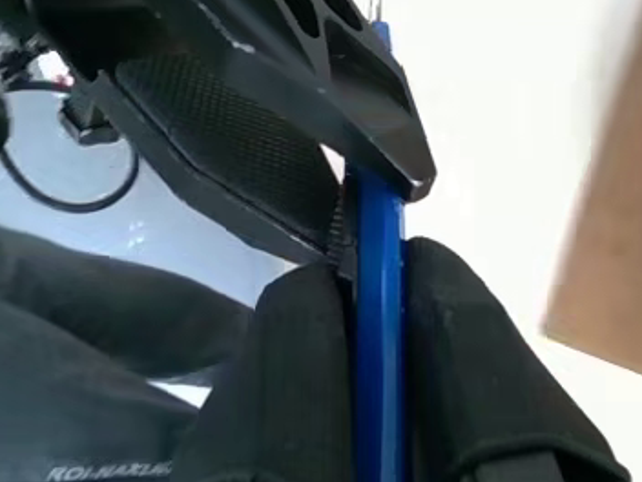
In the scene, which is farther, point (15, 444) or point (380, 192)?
point (15, 444)

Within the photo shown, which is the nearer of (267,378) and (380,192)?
(267,378)

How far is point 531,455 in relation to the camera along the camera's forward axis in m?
0.060

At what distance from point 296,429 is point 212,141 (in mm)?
70

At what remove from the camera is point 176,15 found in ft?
0.323

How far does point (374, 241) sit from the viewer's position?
0.086m

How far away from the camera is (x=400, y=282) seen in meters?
0.083

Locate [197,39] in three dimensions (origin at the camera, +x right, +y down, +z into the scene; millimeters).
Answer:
(-17, -27, 97)

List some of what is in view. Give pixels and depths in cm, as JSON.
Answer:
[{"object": "cutter", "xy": [380, 338], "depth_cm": 7.6}]

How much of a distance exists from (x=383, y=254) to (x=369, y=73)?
0.031 metres

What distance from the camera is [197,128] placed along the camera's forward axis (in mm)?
122

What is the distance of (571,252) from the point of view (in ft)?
0.451

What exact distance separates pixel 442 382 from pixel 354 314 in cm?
1.6

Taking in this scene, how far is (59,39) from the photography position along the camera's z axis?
0.124 meters

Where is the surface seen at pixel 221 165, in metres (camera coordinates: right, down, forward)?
(-0.017, -0.013, 0.120)

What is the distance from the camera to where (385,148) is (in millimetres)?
93

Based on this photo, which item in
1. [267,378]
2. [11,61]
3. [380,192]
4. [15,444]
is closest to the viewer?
[267,378]
